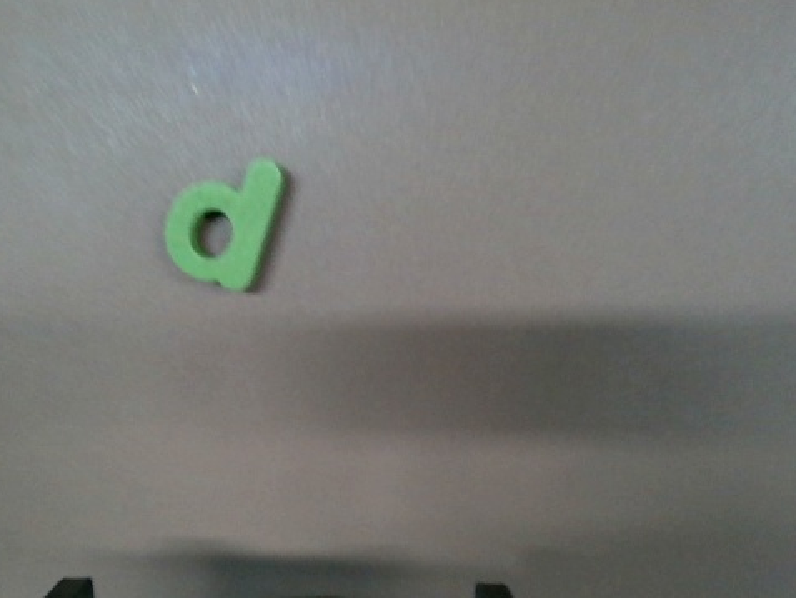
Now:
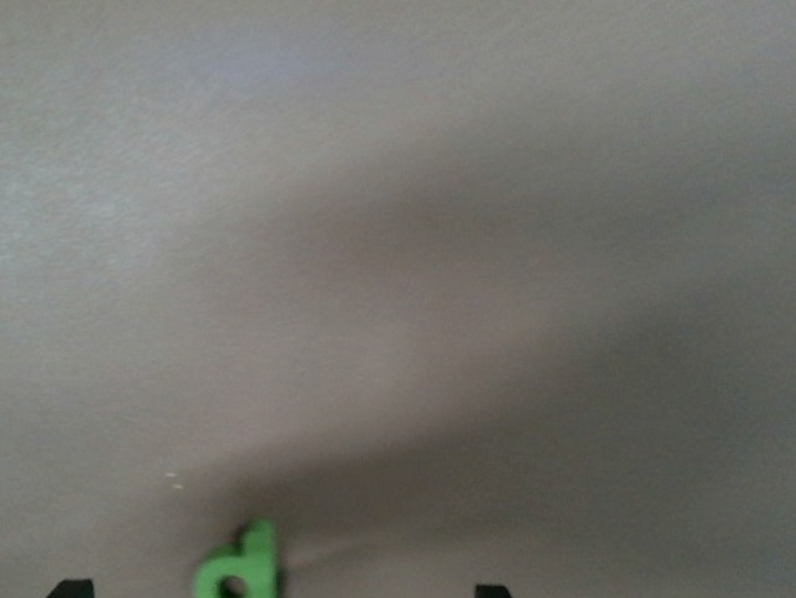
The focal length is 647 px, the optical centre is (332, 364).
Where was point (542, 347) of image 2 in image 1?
[678, 55]
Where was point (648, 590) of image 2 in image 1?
[692, 421]
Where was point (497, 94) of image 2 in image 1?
out of view
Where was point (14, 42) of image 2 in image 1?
out of view
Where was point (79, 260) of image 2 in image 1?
out of view
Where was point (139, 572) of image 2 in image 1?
[111, 190]
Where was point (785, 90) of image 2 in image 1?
out of view
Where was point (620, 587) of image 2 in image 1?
[660, 405]
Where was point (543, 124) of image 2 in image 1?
out of view
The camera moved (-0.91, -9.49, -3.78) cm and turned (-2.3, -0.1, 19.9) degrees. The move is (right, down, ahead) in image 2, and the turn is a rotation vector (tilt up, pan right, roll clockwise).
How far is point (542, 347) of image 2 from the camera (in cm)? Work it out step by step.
In image 1: (678, 55)
Lens distortion: small
Without the rotation = (678, 55) rotated by (2.3, 0.1, -19.9) degrees = (554, -80)
Parallax in y = -80 - 347 = -427 px
Pixels from centre = -80 - 364 = -444 px
Depth = (focal length * move down - pixels from centre * move ahead) / parallax = (647 * (-9.49) - (-444) * (-3.78)) / (-427) = (-6140.03 - 1678.32) / (-427) = -7818.35 / (-427) = 18.3 cm
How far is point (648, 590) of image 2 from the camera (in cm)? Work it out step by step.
In image 1: (692, 421)
Lens distortion: small
Without the rotation = (692, 421) rotated by (2.3, 0.1, -19.9) degrees = (687, 269)
Parallax in y = 269 - 590 = -321 px
Pixels from centre = 269 - 364 = -95 px
Depth = (focal length * move down - pixels from centre * move ahead) / parallax = (647 * (-9.49) - (-95) * (-3.78)) / (-321) = (-6140.03 - 359.1) / (-321) = -6499.13 / (-321) = 20.2 cm
